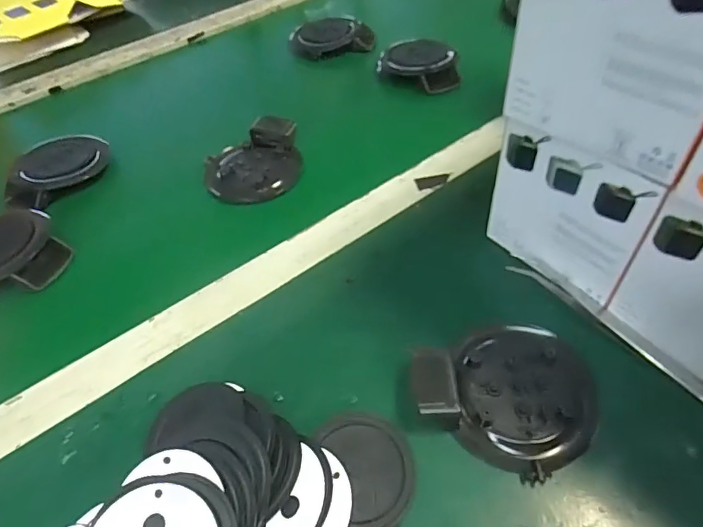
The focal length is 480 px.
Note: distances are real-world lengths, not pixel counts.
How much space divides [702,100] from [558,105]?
0.066 m

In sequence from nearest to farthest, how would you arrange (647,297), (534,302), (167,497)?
(167,497) < (647,297) < (534,302)

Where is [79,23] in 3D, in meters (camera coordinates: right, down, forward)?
(-0.362, -0.319, 0.637)

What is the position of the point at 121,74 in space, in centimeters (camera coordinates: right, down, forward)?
(-29.1, -23.9, 60.5)

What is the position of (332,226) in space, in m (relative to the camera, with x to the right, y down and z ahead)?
(-0.016, -0.030, 0.386)

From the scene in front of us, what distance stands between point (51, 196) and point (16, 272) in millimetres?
95

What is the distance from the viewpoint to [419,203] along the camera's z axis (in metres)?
0.397

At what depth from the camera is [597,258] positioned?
0.292 metres

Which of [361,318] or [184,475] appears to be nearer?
[184,475]

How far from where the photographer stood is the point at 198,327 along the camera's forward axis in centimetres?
33.1

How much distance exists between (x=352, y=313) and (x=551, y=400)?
0.138 metres

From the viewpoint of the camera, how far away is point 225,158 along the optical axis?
1.501 feet

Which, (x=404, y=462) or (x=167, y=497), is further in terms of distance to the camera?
(x=404, y=462)

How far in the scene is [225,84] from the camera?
0.659 metres

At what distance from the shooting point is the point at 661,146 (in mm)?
222

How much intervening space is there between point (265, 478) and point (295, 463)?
0.017 meters

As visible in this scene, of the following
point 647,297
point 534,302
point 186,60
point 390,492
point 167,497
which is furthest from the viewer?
point 186,60

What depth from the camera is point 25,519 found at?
26.0 cm

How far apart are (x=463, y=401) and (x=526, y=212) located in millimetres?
132

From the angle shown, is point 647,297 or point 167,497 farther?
point 647,297

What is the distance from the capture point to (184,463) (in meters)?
0.236

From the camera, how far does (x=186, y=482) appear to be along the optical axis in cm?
22.8

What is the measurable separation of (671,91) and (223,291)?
0.286 meters
